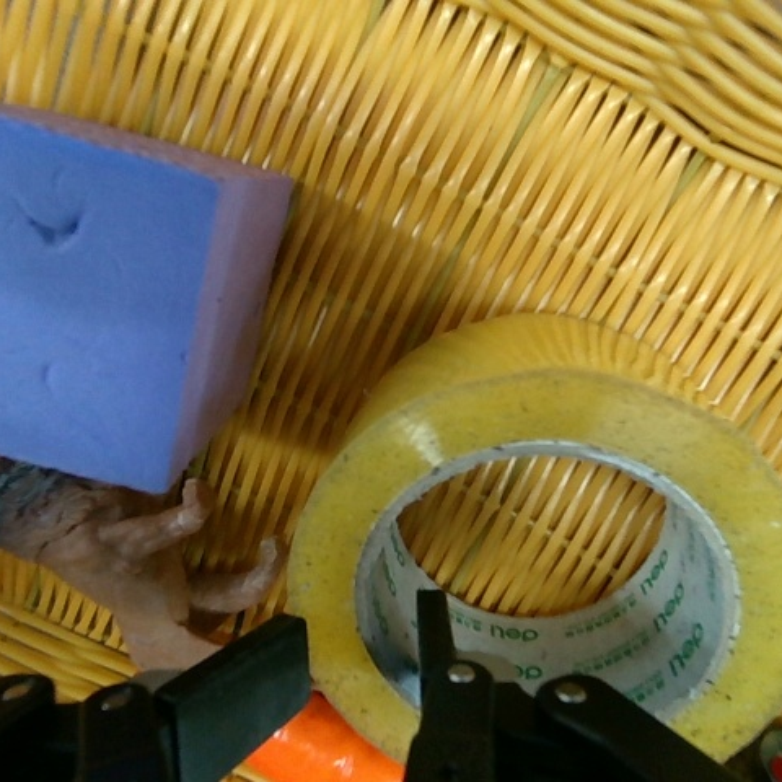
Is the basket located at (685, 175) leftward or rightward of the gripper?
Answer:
right
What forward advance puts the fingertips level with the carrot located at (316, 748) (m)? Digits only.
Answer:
0.009
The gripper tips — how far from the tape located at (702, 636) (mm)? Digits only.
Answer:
83
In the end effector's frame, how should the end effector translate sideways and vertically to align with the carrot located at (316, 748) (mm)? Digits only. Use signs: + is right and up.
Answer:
-13, -42
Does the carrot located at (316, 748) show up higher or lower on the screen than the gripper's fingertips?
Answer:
lower
